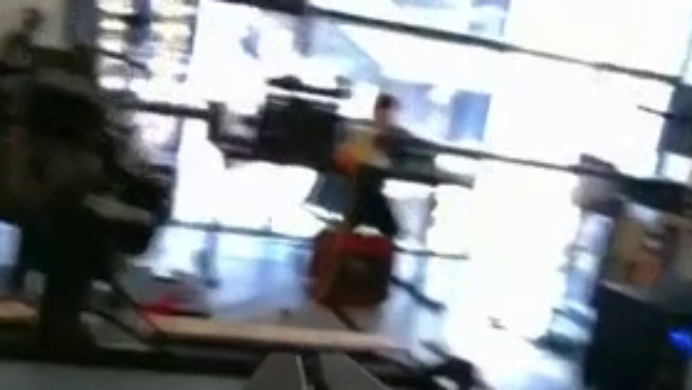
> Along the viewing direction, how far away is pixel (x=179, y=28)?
3.74 m
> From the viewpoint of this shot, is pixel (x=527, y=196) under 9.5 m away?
yes
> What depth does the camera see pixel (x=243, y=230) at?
3.67 m
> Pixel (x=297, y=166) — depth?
3.65 m
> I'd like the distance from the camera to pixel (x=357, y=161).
3.70 m
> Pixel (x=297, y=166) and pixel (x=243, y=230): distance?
0.38 m
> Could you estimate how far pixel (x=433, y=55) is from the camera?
4.26 m
